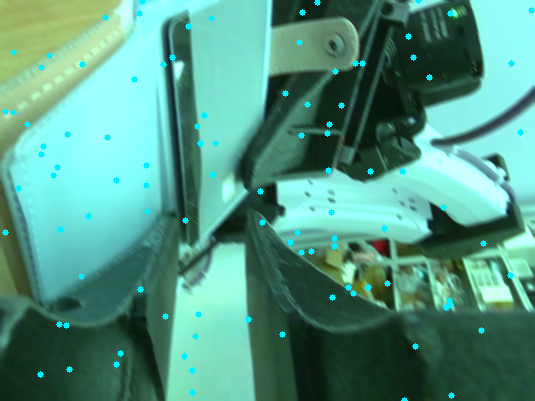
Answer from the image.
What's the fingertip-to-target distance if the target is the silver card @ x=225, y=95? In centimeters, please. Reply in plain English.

From the fingertips, the distance to the silver card @ x=225, y=95 comes to 4.3 cm.

